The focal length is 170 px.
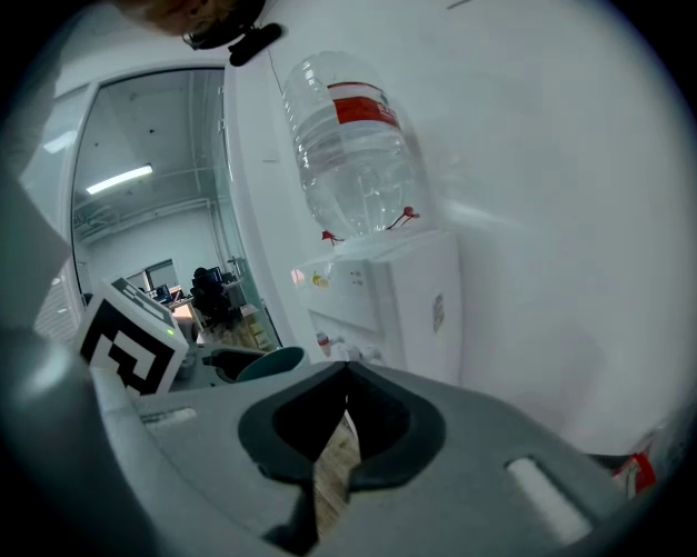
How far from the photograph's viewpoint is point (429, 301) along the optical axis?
24.8 centimetres

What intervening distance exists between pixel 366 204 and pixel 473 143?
0.930 ft

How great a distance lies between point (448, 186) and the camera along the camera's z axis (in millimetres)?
322

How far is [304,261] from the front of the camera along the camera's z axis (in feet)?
2.883

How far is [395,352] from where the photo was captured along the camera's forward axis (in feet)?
0.720

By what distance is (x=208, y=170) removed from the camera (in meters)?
2.292

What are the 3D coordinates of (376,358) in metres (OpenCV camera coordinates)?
(0.053, 0.153, 0.301)

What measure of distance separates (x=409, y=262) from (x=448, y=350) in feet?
0.890

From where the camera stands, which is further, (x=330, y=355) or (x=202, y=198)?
(x=202, y=198)

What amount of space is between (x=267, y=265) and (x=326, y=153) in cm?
66.4

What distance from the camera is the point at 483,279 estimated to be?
0.328 meters

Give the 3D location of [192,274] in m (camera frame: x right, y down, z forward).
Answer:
(-3.383, -0.086, 2.873)

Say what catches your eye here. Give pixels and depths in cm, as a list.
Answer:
- dispenser (381, 292): 19.9 cm

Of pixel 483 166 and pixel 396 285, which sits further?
pixel 483 166

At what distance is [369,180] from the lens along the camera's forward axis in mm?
248

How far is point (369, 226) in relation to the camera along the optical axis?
304 mm

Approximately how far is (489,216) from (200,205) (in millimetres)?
4653

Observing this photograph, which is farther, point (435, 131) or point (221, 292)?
point (221, 292)
